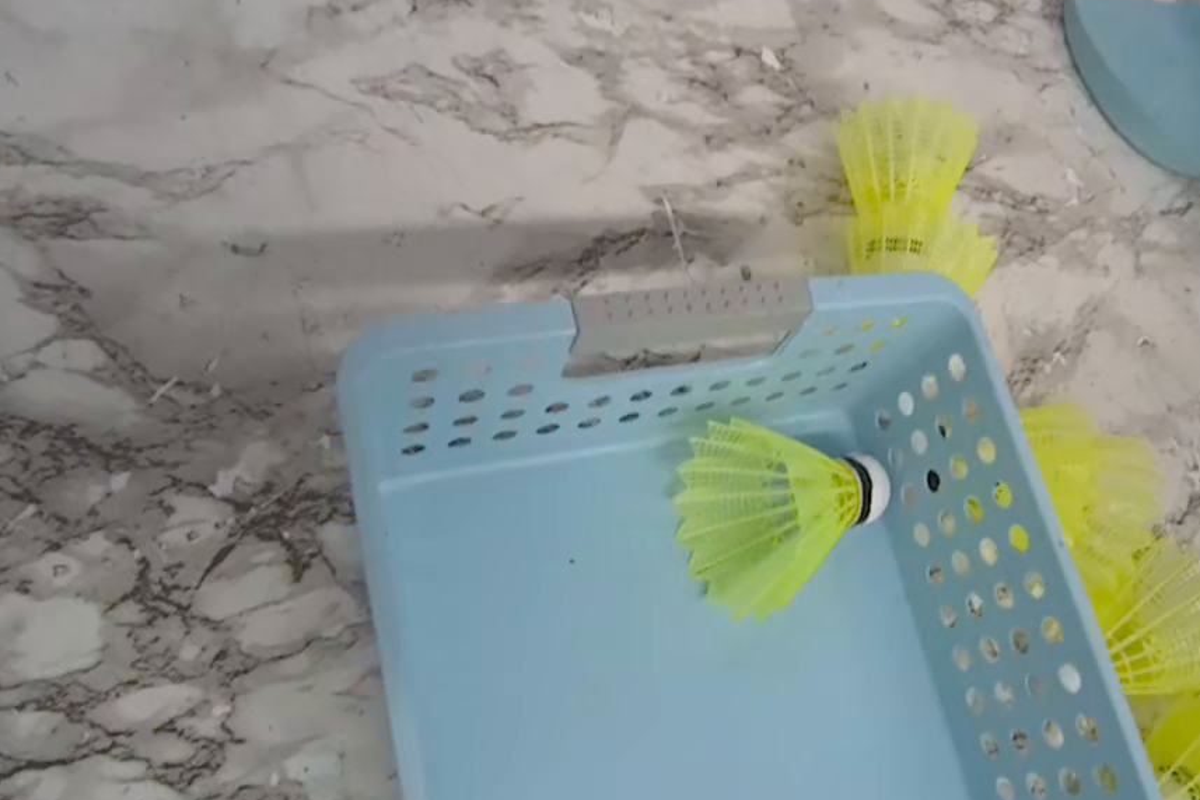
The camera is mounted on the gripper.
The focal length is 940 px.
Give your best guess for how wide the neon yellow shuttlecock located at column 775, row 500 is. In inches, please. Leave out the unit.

2.4

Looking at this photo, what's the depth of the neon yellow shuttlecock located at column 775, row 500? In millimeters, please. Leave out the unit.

318

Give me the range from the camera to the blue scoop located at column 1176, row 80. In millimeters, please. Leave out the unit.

568

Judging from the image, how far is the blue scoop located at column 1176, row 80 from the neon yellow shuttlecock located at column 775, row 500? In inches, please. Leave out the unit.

16.4

